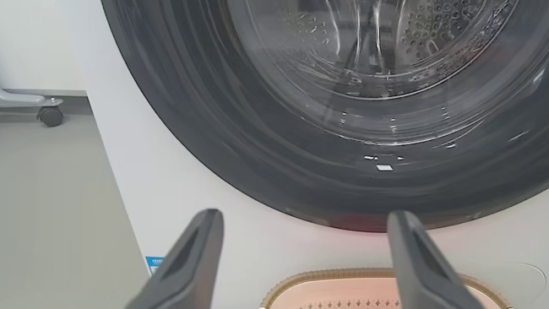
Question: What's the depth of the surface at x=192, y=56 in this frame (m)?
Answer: 0.361

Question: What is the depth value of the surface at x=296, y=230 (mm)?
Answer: 478

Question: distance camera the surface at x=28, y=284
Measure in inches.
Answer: 26.4

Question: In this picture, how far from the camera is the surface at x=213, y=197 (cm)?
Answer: 46.4

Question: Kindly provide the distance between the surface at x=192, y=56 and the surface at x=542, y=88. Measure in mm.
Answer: 300

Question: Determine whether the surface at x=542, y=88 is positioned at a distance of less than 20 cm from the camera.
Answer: Nope.

